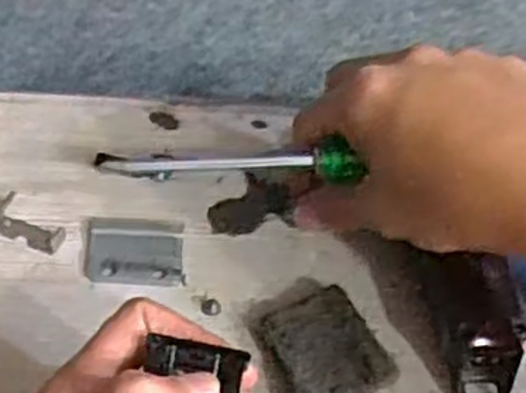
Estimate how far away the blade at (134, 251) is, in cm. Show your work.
Edge pixels: (84, 249), (182, 254)
Actual size ~ 4.9 cm
Size in the image = sqrt((182 - 84)**2 + (254 - 249)**2) = 98 px
Focal length ~ 920 px
Distance = focal length * actual size / size in the image = 920 * 4.9 / 98 = 46.0 cm
